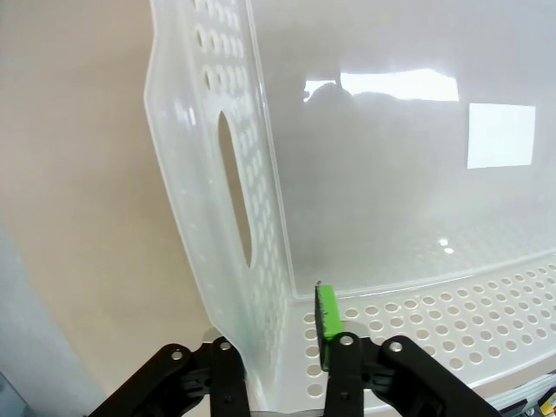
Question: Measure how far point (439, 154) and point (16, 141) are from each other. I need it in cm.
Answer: 25.0cm.

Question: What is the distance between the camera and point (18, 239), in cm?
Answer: 17.8cm.

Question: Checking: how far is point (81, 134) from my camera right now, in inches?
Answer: 5.7in.

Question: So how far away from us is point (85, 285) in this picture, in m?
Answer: 0.191m.

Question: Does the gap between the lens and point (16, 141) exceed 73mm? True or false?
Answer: True.

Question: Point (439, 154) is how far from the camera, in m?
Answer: 0.145m.

